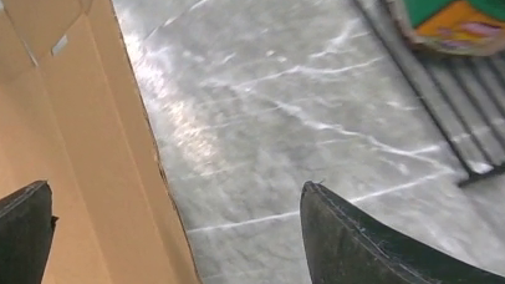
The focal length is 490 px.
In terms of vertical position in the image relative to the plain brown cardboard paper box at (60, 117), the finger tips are further down.
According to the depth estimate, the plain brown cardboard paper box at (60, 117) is 27.4 centimeters from the camera.
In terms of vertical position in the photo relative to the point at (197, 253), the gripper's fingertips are further up.
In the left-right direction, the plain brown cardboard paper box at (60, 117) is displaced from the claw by 6.9 centimeters to the left.
